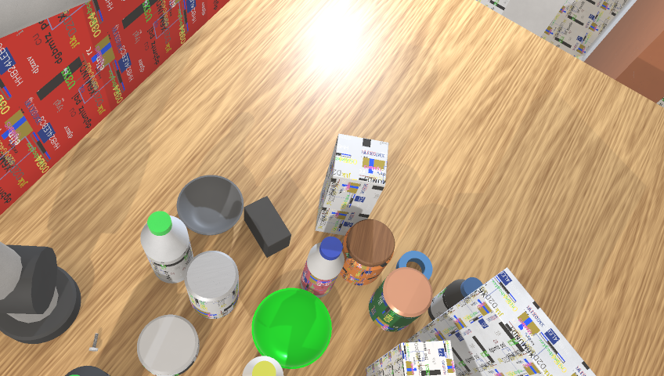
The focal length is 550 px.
Input: Check which of the jar located at 366,251 and the spot at 72,6 is farther from the camera.
Output: the jar located at 366,251
Input: Is the camera more than 390 millimeters away from the box located at 351,183? True or false?
Output: true
Input: What's the distance from my viewpoint to the spot at 214,48?
Output: 1070 millimeters
Input: Need depth of the bottle located at 322,266 from the camera.
Output: 769 millimeters
